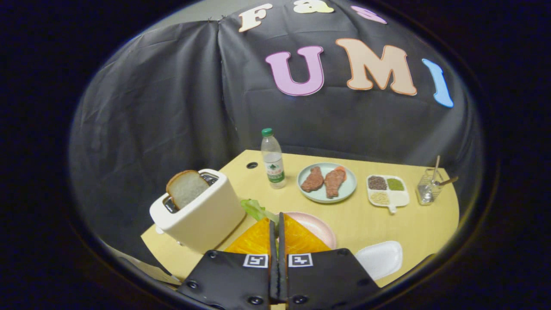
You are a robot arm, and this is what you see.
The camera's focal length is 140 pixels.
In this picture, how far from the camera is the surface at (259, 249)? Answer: 78 millimeters
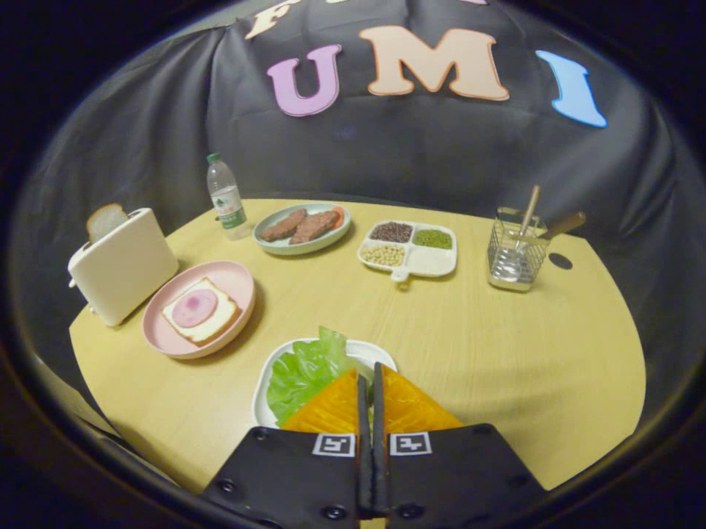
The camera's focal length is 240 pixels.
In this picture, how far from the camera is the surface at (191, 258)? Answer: 490 millimeters
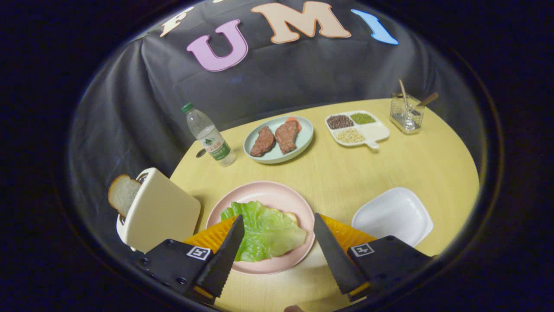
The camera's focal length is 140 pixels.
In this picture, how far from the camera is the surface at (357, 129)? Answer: 343 millimeters
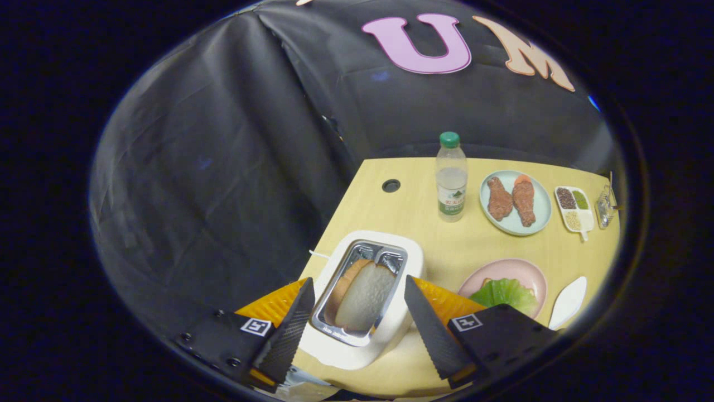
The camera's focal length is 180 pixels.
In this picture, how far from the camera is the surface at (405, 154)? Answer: 703 millimeters
